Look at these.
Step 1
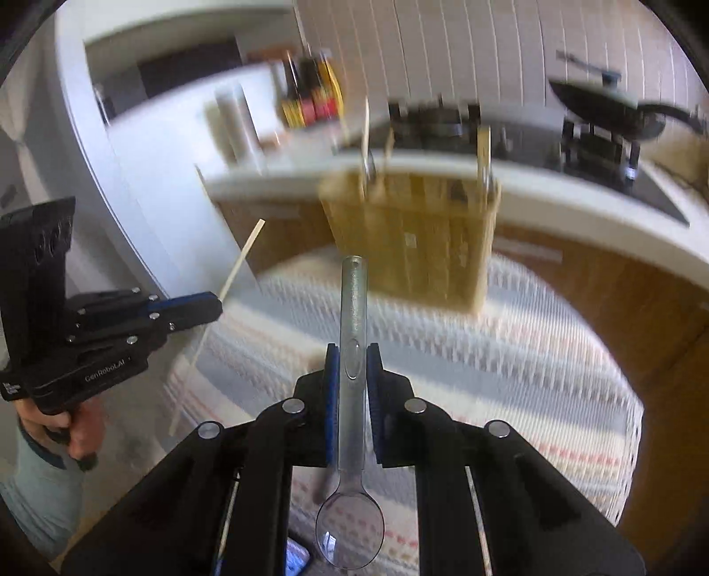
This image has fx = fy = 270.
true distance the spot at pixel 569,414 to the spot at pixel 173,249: 786 millimeters
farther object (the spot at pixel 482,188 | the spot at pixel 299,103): the spot at pixel 299,103
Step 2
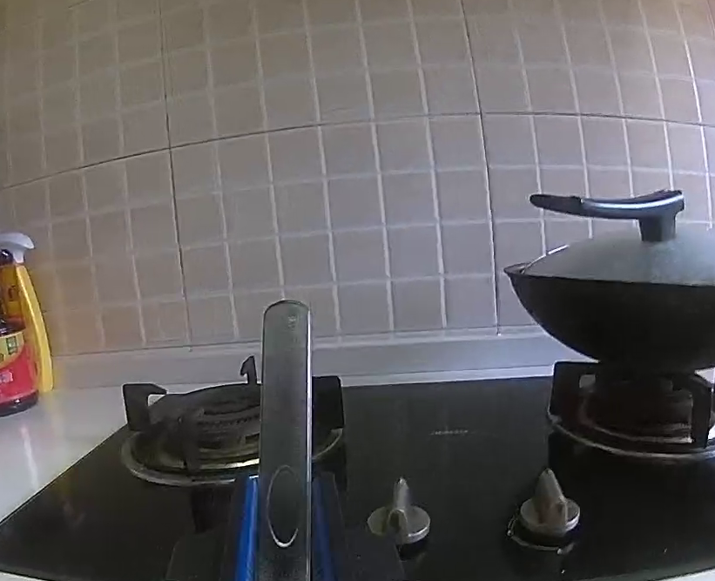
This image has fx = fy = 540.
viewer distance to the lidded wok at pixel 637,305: 367 millimeters
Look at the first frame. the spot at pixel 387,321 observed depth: 323 millimeters
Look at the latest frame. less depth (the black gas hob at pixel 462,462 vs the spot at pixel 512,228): the black gas hob at pixel 462,462
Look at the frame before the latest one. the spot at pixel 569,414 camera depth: 187 millimeters
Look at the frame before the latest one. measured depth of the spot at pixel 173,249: 555 millimeters
